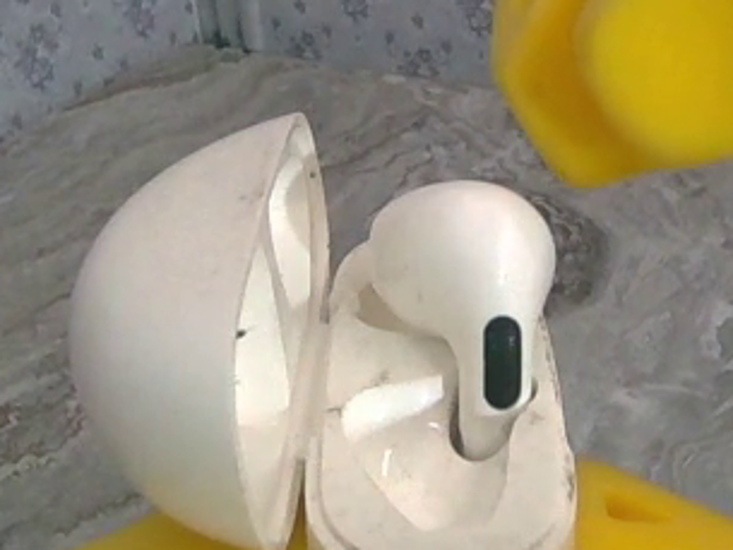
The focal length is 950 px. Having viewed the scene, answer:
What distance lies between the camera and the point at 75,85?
73.0 centimetres

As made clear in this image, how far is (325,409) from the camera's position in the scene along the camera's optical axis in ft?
0.246

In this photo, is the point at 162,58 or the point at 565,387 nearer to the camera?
the point at 565,387

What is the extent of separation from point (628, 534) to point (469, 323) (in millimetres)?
20

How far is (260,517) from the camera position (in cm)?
6.6

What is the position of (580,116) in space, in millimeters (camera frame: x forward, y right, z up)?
(85, 20, 15)

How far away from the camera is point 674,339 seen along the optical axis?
42.9cm

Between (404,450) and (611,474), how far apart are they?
21mm

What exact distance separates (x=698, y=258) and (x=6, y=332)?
0.347 m

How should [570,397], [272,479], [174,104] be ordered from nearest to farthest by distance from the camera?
[272,479]
[570,397]
[174,104]

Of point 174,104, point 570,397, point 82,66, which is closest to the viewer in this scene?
point 570,397

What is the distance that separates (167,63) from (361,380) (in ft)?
2.359

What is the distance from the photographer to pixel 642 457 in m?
0.373

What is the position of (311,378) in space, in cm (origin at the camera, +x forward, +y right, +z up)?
(7.7, -0.4, -0.8)

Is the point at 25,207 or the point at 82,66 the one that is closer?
the point at 25,207

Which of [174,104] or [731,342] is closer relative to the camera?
[731,342]

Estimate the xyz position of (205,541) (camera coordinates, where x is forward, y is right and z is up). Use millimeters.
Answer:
(74, -12, -20)

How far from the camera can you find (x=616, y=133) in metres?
0.084

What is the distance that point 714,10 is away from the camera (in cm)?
6.8

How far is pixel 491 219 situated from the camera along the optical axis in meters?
0.079

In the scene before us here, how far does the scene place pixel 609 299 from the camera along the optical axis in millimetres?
458

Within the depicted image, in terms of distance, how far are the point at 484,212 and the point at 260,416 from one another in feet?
0.087

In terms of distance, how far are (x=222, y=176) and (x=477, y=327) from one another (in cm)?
2.4
